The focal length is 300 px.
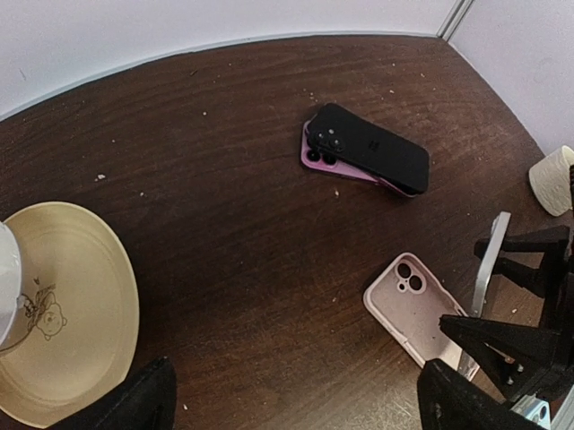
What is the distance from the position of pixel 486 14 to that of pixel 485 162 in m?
0.439

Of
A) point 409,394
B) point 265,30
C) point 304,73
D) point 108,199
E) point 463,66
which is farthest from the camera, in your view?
point 463,66

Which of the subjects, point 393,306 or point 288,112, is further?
point 288,112

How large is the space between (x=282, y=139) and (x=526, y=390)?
323 mm

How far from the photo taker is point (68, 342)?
0.196m

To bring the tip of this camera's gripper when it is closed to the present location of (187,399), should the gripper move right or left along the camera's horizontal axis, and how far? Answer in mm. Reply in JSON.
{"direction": "left", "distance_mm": 88}

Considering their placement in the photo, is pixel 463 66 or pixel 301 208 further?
pixel 463 66

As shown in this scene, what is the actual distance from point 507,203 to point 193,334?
444 mm

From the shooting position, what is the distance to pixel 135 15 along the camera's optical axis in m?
0.301

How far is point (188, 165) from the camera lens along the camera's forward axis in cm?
29.5

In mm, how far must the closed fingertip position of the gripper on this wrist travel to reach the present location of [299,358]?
158

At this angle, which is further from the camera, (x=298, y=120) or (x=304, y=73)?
(x=304, y=73)

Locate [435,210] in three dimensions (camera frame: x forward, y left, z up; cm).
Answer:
(33.6, -16.8, 1.6)

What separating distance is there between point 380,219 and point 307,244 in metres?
0.088

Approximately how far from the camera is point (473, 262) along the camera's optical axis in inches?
12.47

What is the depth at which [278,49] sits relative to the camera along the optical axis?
0.409 m

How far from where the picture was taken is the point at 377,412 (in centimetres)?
22.9

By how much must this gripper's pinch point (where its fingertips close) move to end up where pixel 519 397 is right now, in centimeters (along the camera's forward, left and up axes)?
(3.6, -13.7, -5.3)

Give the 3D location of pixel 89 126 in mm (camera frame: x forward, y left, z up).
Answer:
(290, 245, 117)

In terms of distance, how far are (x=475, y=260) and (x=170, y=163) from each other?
36.5 cm

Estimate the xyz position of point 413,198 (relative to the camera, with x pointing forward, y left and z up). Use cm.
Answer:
(33.6, -13.9, 3.1)

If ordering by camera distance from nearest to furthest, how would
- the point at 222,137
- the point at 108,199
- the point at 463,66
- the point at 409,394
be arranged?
the point at 409,394, the point at 108,199, the point at 222,137, the point at 463,66

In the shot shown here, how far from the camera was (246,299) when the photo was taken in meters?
0.252

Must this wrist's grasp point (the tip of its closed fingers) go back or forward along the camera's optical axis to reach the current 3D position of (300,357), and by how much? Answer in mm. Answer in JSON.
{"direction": "forward", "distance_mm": 146}

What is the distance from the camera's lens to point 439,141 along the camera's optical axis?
39.3 cm

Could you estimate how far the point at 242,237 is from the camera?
274mm

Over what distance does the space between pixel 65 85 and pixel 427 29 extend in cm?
75.5
